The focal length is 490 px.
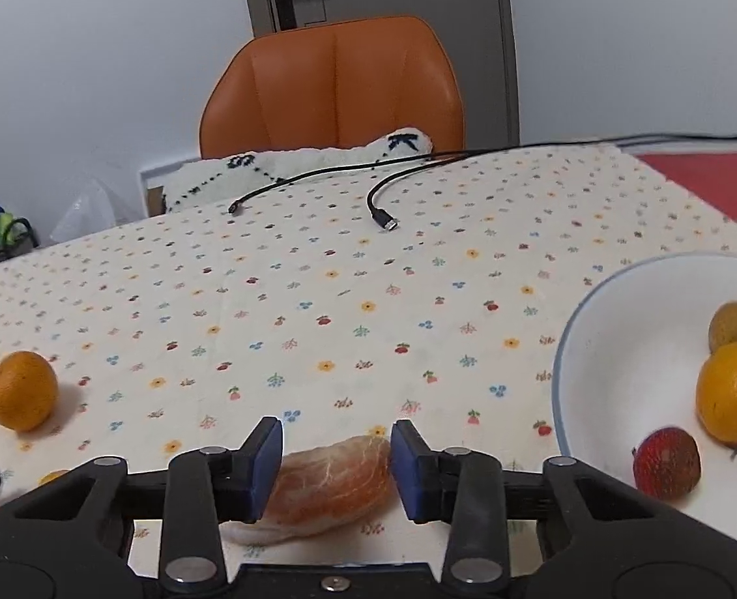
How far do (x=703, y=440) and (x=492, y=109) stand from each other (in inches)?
67.66

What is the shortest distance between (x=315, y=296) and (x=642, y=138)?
0.435 meters

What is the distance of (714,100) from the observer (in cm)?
73.7

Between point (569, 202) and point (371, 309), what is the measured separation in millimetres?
202

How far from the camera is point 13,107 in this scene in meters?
1.323

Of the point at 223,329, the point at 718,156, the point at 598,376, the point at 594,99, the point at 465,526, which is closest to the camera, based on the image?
the point at 465,526

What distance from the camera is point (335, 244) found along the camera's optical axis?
34.2 cm

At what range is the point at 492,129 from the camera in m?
1.703

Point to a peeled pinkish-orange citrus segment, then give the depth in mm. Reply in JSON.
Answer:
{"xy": [332, 486], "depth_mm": 132}

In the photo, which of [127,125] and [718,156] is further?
[127,125]

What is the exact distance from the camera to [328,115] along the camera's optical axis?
2.778 feet

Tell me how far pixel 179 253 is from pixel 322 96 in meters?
0.576

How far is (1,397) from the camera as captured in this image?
0.623ft

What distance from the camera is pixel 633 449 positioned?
0.507 feet

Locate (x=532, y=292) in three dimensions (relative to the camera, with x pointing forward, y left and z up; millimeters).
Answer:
(262, -92, 4)

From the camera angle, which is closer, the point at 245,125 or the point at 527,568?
the point at 527,568

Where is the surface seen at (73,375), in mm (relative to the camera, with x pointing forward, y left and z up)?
(246, 172, -44)

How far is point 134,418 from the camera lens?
212 millimetres
